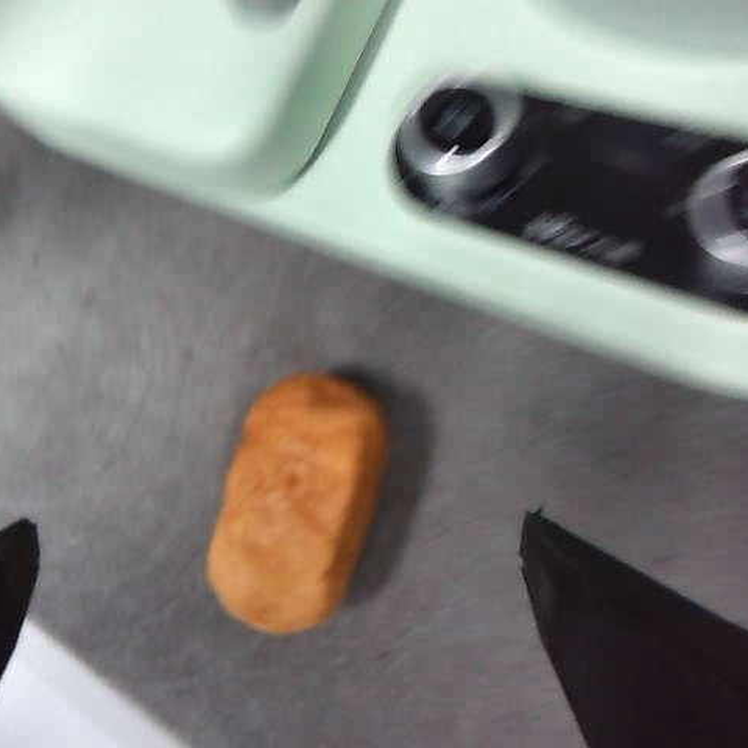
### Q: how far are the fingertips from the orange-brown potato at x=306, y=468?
11.3 cm

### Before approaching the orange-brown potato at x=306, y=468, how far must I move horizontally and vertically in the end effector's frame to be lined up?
right 0.8 cm / down 4.4 cm

